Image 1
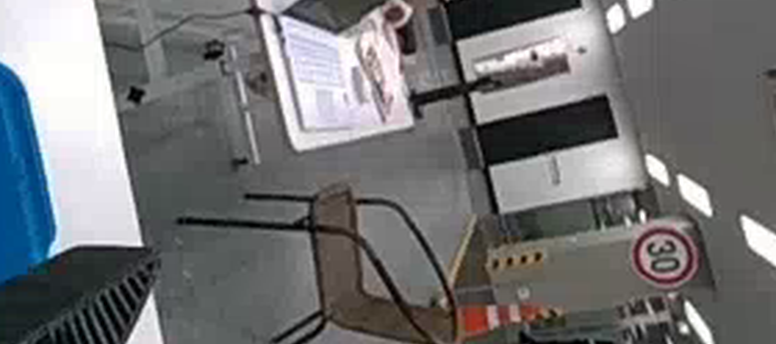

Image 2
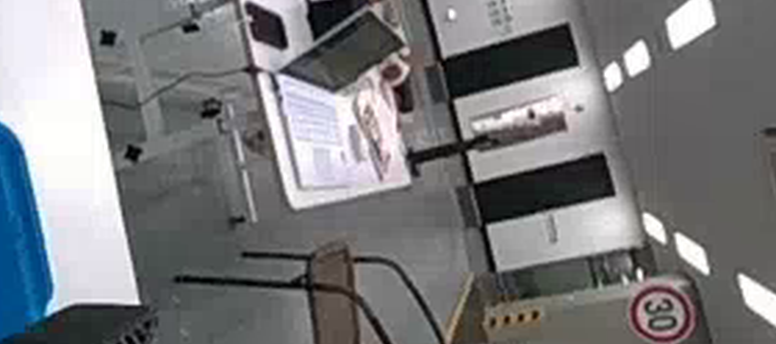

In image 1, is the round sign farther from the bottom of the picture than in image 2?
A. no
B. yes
B
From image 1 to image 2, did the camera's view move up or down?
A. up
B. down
A
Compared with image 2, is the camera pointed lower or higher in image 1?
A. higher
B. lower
B
